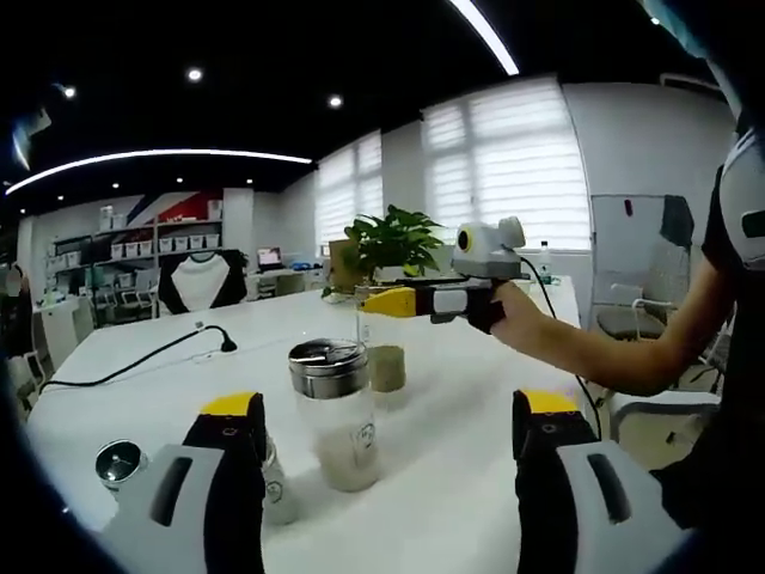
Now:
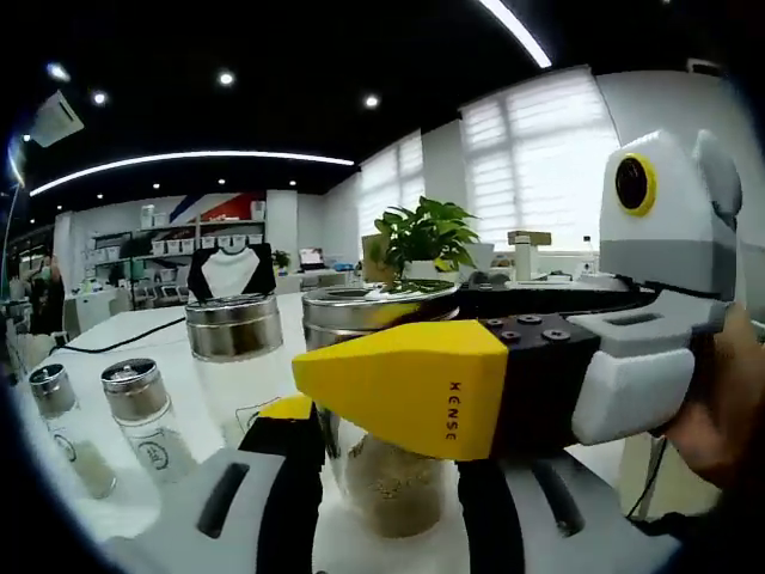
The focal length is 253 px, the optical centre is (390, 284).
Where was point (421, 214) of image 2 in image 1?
[389, 221]
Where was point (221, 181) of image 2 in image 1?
[179, 179]
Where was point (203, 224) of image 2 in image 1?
[161, 225]
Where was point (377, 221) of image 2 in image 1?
[347, 228]
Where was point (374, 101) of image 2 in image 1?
[338, 101]
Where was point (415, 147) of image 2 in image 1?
[374, 146]
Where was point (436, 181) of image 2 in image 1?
[394, 180]
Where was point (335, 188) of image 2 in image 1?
[291, 186]
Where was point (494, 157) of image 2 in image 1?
[454, 158]
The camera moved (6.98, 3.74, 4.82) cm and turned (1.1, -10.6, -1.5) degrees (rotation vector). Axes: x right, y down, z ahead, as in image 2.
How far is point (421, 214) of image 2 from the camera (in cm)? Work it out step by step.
Match in image 1: (389, 221)
Lens distortion: small
Without the rotation = (389, 221) rotated by (-1.1, 10.6, 1.5) degrees = (438, 226)
Disparity in x = 438 − 421 = 17 px
Pixels from centre = 438 − 390 = 48 px
Depth = (focal length × move right − pixels from centre × move ahead) / disparity = (253 × 6.98 − 48 × 4.82) / 17 = (1765.94 − 231.36) / 17 = 1534.58 / 17 = 90.3 cm
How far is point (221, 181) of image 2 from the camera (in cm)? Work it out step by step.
Match in image 1: (179, 179)
Lens distortion: too large to triangulate
Depth by eye ≈ 393.4 cm
